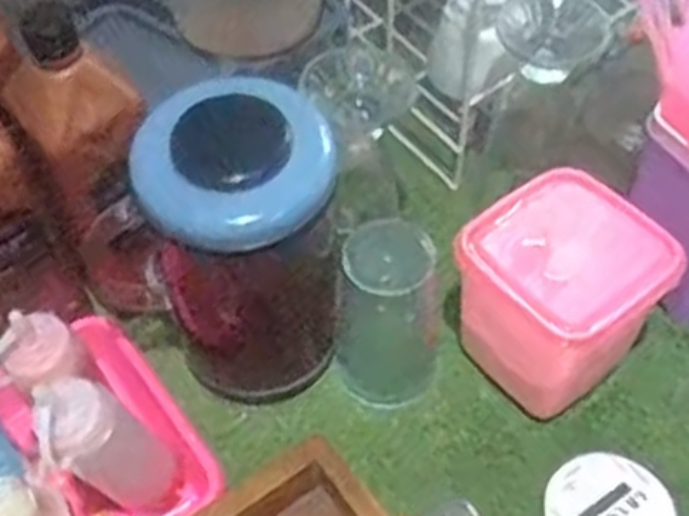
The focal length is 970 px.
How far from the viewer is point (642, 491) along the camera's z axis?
0.640 m

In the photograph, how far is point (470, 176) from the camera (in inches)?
31.99

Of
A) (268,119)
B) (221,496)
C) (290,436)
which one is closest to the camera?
(268,119)

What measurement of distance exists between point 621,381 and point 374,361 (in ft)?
0.582

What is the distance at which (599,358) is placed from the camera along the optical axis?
0.595 meters

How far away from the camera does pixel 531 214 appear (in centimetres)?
63.6

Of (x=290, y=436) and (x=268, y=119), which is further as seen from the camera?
(x=290, y=436)

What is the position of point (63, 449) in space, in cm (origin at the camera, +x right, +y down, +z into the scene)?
(-15.3, 10.4, 52.2)

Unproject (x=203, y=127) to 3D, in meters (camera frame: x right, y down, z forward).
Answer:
(-0.079, -0.073, 0.541)

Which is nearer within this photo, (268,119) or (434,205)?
(268,119)

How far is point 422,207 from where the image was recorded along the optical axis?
0.795m

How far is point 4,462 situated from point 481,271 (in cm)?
32.9

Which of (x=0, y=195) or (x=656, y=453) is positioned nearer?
(x=0, y=195)

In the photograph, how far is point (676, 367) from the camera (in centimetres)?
71.3

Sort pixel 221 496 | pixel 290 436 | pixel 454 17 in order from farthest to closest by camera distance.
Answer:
pixel 454 17, pixel 290 436, pixel 221 496

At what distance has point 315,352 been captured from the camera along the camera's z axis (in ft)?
2.289

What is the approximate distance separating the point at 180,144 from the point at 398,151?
1.113 ft

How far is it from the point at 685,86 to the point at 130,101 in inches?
13.67

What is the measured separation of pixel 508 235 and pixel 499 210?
22 millimetres

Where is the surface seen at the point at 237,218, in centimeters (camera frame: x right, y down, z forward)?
(-6.1, -2.2, 54.9)

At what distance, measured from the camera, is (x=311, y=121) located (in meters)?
0.561

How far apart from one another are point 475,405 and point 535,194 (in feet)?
0.522

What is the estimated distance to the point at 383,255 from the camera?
618 mm
